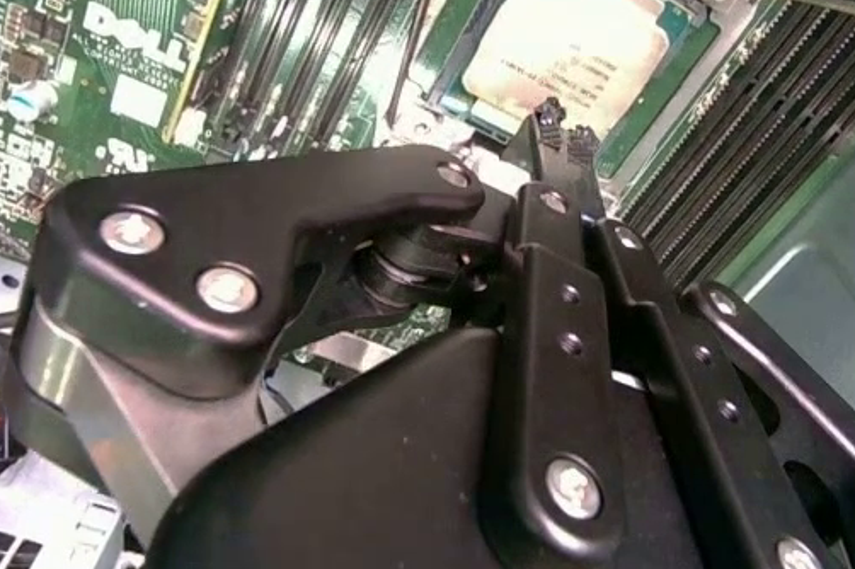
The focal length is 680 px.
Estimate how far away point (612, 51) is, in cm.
17.0
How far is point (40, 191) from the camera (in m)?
0.20
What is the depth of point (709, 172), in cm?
19.3
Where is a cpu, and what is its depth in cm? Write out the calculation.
Pixel: (571, 40)
Endpoints: (500, 9), (638, 93)
Apparent size = √((638 − 500)² + (93 − 9)²) = 162 px
Physical size ≈ 4.2 cm
Depth = focal length × physical size / apparent size = 680 × 4.2 / 162 = 17.6 cm
